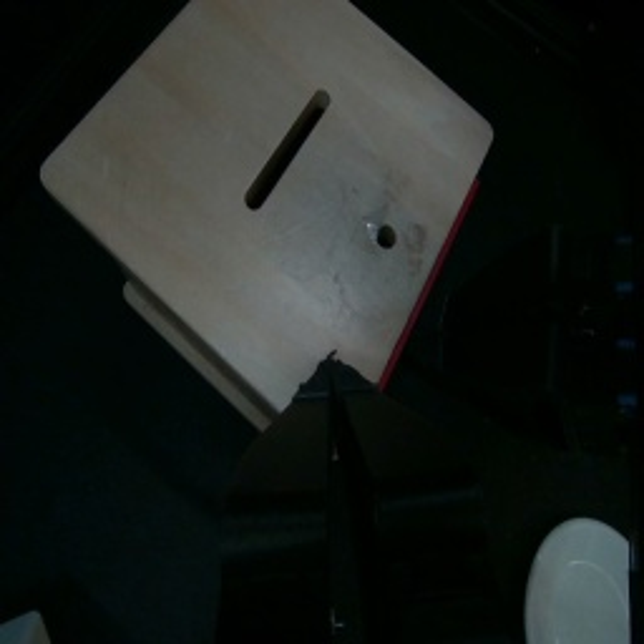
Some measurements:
pixel (64, 192) range from camera	16 cm.
pixel (298, 516) camera distance	7 cm.
pixel (310, 539) depth value	7 cm.
distance camera to pixel (303, 554)	7 cm.
